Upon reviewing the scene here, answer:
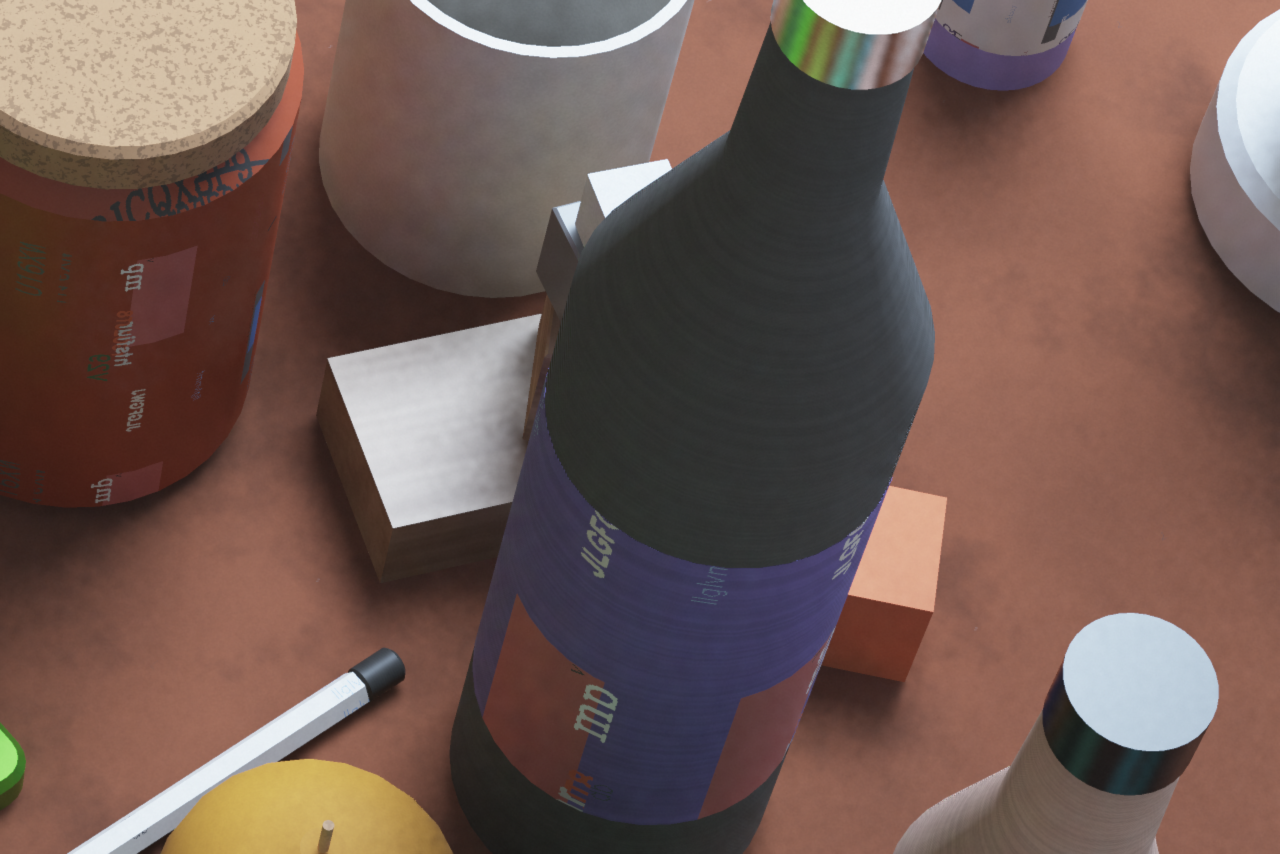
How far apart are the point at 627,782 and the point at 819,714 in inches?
3.86

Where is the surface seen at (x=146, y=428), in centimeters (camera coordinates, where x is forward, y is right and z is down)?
(117.3, -11.5, 0.0)

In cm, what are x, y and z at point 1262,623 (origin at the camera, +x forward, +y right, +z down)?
(123.9, 15.3, 4.8)

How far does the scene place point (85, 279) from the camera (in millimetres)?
1116

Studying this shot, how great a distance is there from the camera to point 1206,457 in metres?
1.264

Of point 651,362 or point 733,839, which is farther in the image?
point 733,839

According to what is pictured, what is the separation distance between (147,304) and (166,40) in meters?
0.063

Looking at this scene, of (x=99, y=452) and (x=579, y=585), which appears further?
(x=99, y=452)

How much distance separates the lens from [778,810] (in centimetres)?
118.7

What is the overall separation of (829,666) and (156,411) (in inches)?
6.86

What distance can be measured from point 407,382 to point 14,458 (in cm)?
9.6

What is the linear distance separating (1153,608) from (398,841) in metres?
0.232

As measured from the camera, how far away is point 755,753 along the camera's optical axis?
44.15 inches

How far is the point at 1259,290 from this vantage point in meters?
1.288

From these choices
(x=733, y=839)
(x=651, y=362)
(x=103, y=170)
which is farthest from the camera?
(x=733, y=839)

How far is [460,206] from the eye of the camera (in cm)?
122.4

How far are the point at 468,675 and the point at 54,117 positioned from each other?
167 mm

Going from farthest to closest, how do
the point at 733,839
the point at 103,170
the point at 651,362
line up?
the point at 733,839, the point at 103,170, the point at 651,362

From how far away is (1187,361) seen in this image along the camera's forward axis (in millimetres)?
1280

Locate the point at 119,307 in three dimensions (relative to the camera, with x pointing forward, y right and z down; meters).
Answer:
(1.126, -0.116, -0.027)

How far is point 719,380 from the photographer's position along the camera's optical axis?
100.2 centimetres

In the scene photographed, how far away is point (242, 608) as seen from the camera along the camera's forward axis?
1.193 m

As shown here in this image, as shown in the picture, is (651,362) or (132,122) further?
(132,122)
